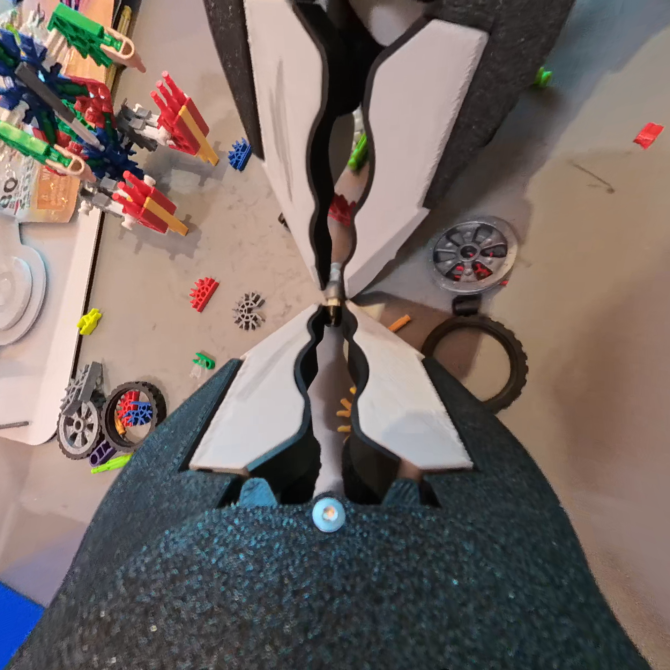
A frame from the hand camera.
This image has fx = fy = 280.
[request] Depth reading at the point at (x=148, y=130), in millimetres?
[reply] 180 mm
[request] Could you estimate how far the point at (x=269, y=35) is from the camera, in millimetres?
[reply] 79 mm
[request] Is the point at (x=551, y=386) nearer to the camera than the point at (x=139, y=17), or the other way round?
[reply] the point at (x=551, y=386)
[request] Depth check: which is nearer the camera, the point at (x=570, y=477) or the point at (x=208, y=251)?
[reply] the point at (x=570, y=477)
[request] What depth does the camera see the point at (x=337, y=425) at, in millimetres?
[reply] 147 mm
[request] Estimate the real-world distance between the point at (x=148, y=130) and the point at (x=551, y=386). Answer in millimetres.
[reply] 269 mm
